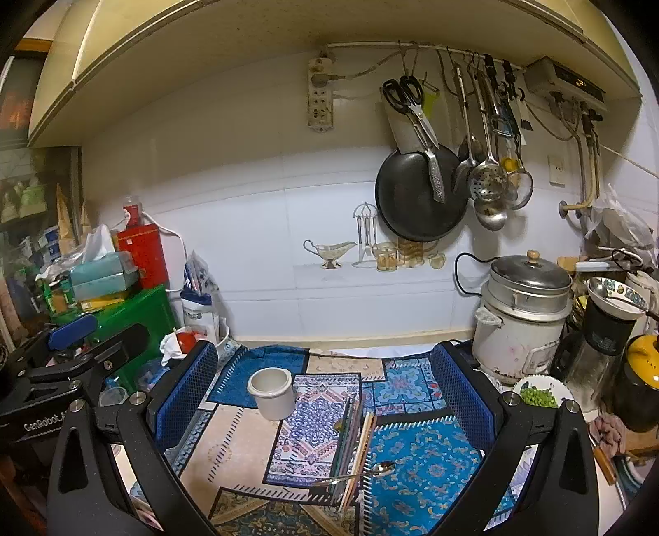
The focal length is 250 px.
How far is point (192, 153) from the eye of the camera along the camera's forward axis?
595 millimetres

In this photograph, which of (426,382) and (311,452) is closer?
(311,452)

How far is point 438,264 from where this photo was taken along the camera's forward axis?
63.0cm

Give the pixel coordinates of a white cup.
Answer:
(271, 386)

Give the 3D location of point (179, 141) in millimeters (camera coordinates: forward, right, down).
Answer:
(584, -415, -381)

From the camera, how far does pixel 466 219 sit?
58.3cm

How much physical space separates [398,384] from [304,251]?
0.412 m

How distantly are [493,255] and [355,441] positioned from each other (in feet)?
1.961

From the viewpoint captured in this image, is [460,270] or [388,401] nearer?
[388,401]

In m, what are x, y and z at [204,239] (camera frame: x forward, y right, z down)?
(0.673, -0.337, -0.094)

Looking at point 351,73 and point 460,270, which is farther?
point 460,270

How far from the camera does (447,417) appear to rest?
42.9 cm

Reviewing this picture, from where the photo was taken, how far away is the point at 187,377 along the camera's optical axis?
0.282 ft

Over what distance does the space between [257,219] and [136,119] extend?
1.940 feet

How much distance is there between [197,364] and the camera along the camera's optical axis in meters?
0.095

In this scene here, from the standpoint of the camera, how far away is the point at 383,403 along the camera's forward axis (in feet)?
1.672

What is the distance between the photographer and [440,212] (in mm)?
524

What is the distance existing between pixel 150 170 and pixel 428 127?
77.9 centimetres

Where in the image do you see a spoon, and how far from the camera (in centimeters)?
(356,472), 34.4 centimeters
